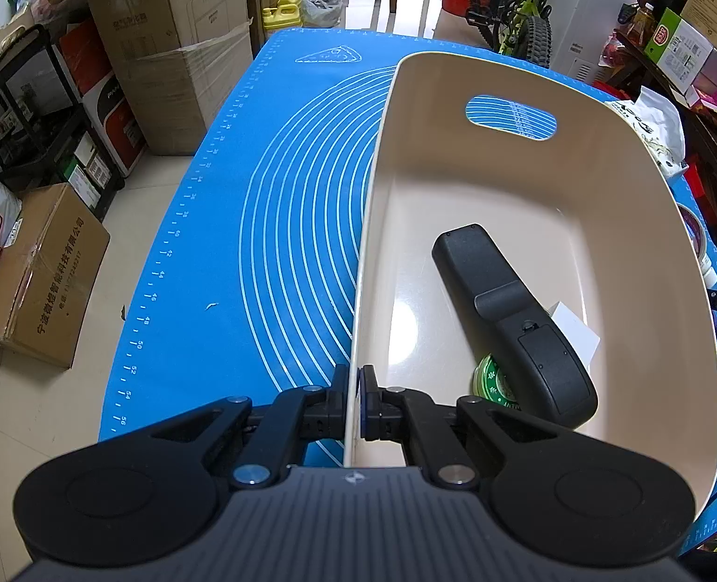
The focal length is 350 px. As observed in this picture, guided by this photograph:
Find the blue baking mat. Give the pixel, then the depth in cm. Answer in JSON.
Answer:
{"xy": [177, 339], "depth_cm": 22.7}

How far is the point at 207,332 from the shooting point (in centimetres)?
23.1

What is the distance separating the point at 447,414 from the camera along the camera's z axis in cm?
8.9

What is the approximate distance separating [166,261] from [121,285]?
0.64m

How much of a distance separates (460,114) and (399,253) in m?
0.12

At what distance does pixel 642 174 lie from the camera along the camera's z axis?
188mm

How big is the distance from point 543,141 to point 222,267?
282 millimetres

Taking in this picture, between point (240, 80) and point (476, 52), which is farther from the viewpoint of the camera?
point (476, 52)

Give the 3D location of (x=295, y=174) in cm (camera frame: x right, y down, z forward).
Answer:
(-5.6, -10.3, 29.5)

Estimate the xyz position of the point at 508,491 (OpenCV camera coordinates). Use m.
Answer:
(0.027, 0.036, 0.050)

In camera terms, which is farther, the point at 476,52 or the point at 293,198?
the point at 476,52

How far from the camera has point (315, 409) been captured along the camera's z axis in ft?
0.32

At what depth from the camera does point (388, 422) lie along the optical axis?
0.315 ft

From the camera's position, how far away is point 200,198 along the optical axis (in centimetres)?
28.0

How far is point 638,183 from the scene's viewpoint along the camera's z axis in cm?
19.4

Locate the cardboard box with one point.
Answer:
(42, 274)

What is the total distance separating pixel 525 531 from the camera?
0.136 feet

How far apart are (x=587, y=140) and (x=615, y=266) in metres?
0.11

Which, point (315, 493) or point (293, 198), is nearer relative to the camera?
point (315, 493)
